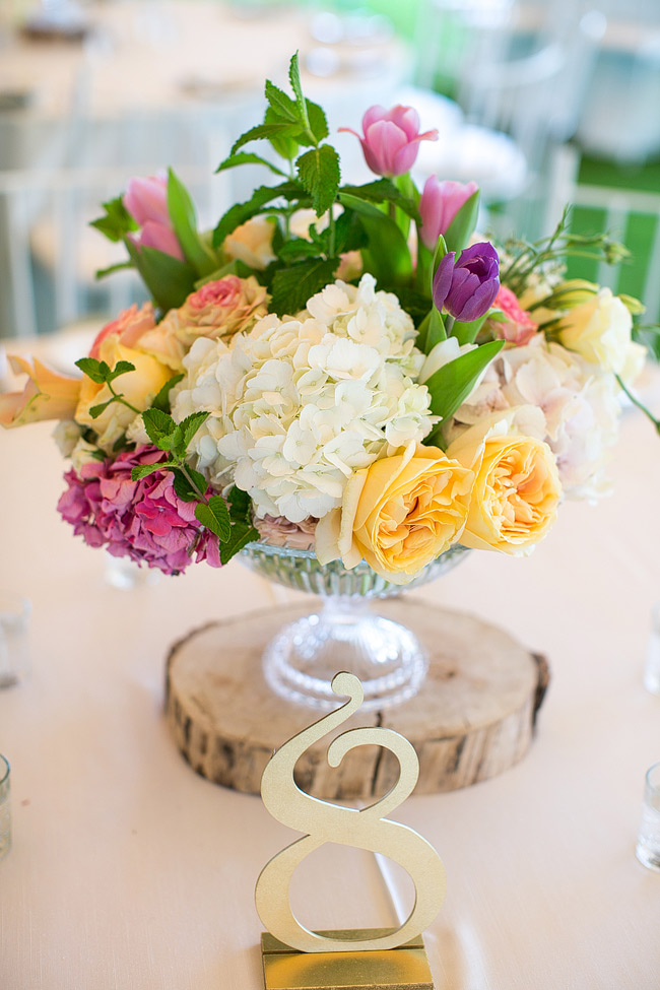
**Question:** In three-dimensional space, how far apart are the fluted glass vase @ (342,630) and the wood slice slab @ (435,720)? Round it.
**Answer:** 11 centimeters.

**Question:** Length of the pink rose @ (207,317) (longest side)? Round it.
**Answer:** 10 centimeters.

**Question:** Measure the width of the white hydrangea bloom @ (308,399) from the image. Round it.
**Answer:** 16 centimeters.

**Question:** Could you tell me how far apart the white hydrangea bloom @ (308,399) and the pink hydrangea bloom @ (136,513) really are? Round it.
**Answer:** 15 centimeters.

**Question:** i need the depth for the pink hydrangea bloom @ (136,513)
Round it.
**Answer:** 101 centimeters.

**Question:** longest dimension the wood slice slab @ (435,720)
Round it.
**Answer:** 29 centimeters.

